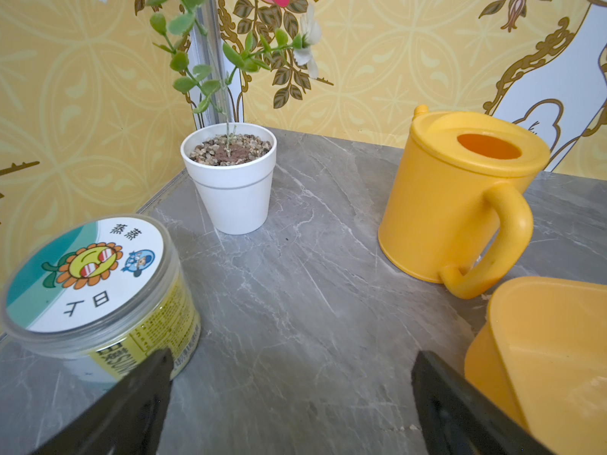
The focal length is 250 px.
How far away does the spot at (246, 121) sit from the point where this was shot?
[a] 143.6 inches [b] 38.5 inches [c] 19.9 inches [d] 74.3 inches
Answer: c
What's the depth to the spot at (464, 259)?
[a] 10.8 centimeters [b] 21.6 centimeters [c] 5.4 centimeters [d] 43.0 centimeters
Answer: b
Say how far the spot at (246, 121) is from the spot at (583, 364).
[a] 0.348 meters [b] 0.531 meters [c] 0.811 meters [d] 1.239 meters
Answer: b
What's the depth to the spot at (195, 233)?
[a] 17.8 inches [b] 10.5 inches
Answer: b
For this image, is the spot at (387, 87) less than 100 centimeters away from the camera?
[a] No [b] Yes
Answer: b
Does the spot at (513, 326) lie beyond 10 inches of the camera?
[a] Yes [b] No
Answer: b
